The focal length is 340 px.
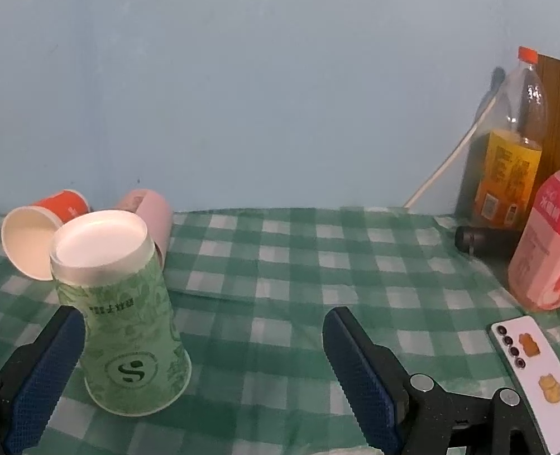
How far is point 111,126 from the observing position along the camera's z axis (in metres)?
0.39

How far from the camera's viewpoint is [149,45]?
1.121ft

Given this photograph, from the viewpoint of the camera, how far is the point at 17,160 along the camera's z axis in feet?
1.28

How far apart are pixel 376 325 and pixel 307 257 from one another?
0.12 metres

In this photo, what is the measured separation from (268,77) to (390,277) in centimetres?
26.5

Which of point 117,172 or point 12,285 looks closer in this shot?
point 12,285

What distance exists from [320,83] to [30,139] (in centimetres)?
39.7

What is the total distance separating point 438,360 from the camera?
271mm

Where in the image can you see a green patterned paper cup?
[124, 322]

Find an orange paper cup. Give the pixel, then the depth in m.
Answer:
[41,228], 0.327 m

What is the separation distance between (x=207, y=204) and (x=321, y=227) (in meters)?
0.16

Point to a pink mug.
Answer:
(149, 216)

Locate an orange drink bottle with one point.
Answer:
[510, 155]

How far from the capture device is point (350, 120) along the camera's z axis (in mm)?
417

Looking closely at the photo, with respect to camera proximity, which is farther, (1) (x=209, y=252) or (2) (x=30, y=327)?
(1) (x=209, y=252)

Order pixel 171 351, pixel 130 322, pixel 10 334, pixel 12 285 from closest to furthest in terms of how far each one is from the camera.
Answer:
pixel 130 322 < pixel 171 351 < pixel 10 334 < pixel 12 285

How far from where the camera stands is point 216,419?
0.21m

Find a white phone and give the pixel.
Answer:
(540, 384)

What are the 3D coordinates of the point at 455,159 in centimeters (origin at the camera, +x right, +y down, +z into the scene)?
(26.2, -9.4, 45.4)

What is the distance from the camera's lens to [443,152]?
449 mm

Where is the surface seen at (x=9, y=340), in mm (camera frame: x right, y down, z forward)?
(-242, 109, 232)

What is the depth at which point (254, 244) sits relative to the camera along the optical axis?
16.01 inches
